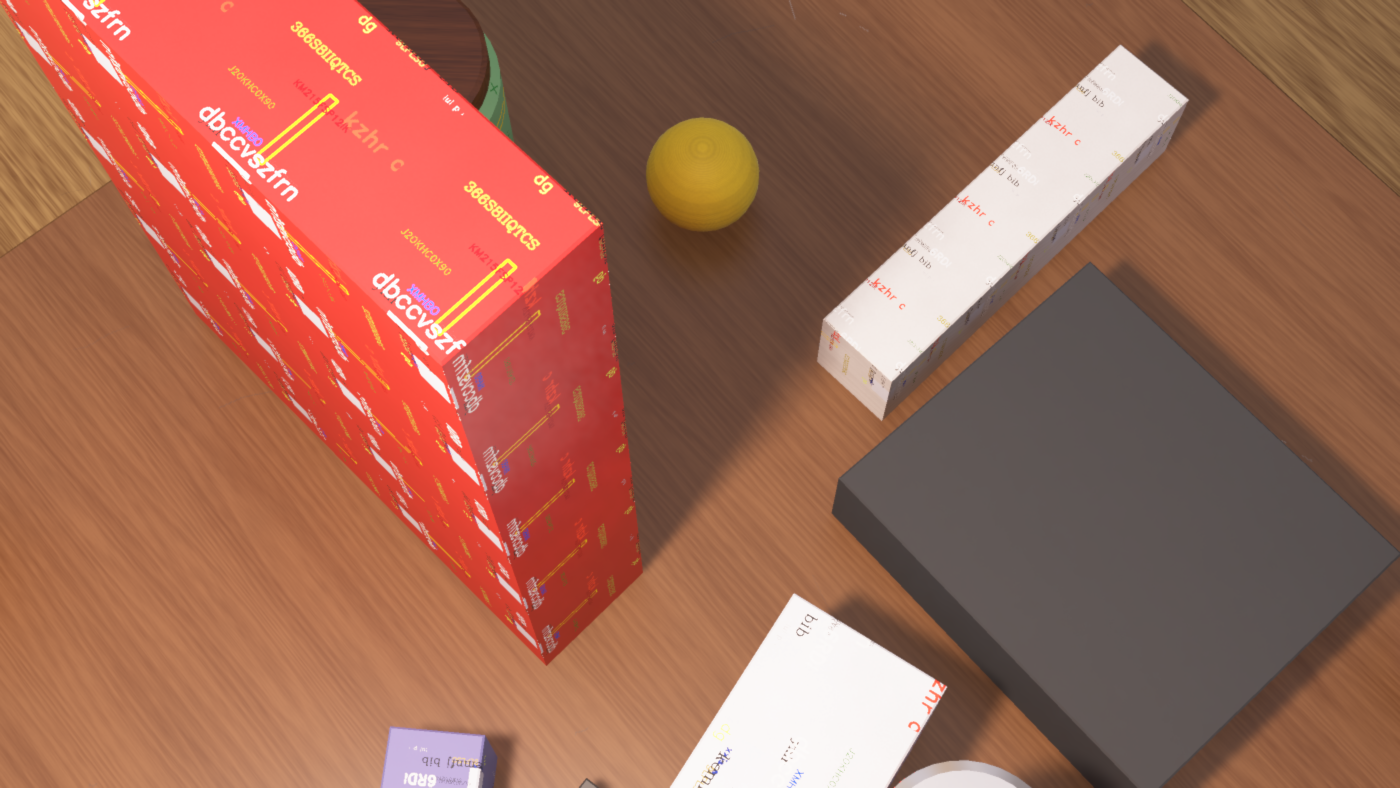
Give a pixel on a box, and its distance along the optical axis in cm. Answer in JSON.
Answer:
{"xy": [376, 275], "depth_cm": 46.3}

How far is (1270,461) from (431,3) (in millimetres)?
378

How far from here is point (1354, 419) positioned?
0.790 meters

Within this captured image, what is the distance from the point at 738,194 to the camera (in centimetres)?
78.9

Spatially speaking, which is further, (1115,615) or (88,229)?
(88,229)

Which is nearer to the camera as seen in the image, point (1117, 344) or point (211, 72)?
point (211, 72)

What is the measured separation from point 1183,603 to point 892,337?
0.153 m

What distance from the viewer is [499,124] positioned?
2.519 feet

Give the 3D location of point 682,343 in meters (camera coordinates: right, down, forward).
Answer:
(-0.007, -0.022, 0.804)

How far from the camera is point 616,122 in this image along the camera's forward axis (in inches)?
33.18

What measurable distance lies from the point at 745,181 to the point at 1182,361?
0.194 metres

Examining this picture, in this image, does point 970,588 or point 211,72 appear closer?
point 211,72

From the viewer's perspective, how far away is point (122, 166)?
64.2cm

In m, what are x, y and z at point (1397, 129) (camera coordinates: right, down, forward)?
(0.647, -0.245, 1.738)

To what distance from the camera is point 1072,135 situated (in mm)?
787

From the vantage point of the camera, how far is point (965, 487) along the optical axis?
2.396ft

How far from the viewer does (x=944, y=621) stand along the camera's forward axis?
0.747m

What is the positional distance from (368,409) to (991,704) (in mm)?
288
